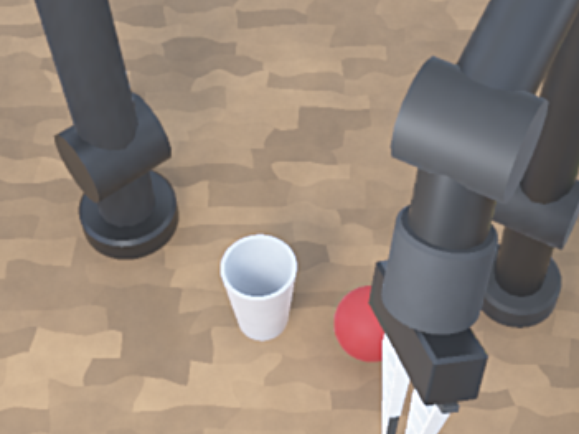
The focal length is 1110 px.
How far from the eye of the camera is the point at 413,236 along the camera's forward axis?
68.3 cm

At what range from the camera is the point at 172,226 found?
1.20m

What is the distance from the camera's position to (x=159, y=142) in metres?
1.10

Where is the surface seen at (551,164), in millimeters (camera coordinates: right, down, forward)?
(229, -46, 956)

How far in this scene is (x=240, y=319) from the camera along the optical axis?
1115 millimetres

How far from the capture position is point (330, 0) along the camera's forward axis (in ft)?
4.63

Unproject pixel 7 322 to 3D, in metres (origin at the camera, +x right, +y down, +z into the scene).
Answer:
(-0.289, 0.107, 1.161)

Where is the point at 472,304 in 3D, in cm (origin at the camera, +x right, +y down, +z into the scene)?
(11.6, 5.5, 70.0)

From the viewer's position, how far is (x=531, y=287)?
110.8cm

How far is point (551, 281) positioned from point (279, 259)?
0.919 ft

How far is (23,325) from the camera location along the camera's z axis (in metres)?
1.16

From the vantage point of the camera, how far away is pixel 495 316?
1131 millimetres

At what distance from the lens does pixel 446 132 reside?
2.070ft
